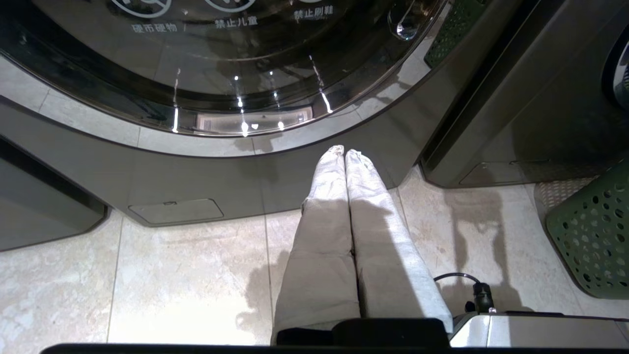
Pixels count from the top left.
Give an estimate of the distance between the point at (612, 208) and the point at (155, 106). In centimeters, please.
Straight line: 77 cm.
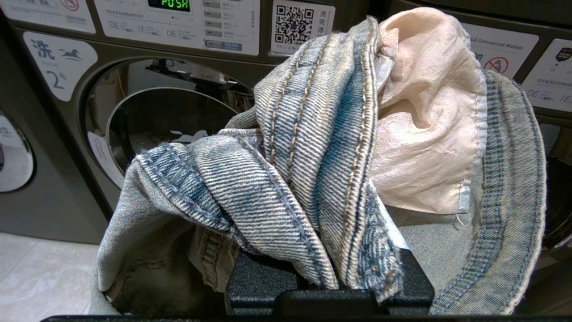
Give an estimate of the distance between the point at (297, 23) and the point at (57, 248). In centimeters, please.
Straight line: 128 cm.
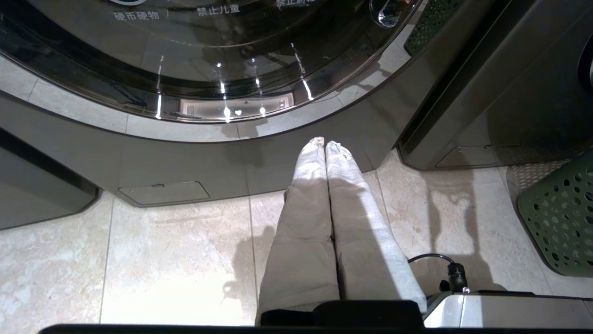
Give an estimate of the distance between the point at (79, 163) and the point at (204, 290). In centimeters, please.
Straight line: 37 cm.
